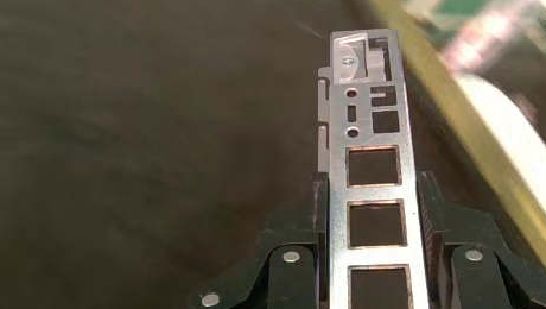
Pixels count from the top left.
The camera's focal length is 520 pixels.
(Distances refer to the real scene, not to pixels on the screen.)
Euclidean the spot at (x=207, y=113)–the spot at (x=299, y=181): 6.6 cm
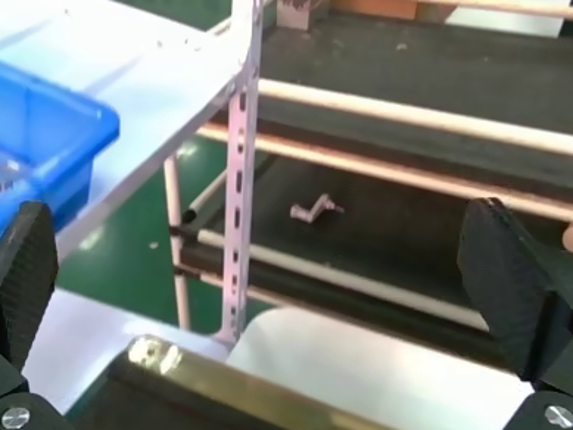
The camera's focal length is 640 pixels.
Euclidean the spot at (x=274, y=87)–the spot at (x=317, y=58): 34.6 cm
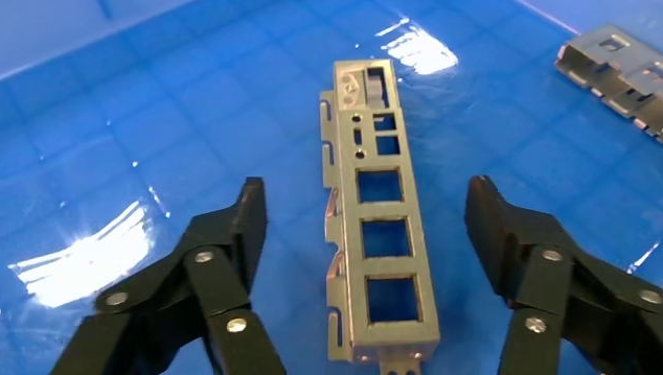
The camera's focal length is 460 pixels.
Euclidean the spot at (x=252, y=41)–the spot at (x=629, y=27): 19.4 cm
